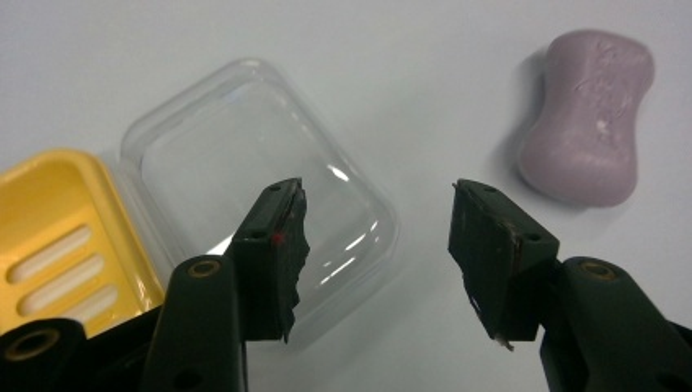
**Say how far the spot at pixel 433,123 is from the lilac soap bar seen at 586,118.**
Approx. 7.0cm.

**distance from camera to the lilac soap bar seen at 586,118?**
Approx. 15.5cm.

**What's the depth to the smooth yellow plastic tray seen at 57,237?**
Approx. 17.2cm.

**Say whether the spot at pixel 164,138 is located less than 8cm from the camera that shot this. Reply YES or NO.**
NO.

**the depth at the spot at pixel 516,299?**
Approx. 7.4cm.

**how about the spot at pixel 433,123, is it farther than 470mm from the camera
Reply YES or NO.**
NO.

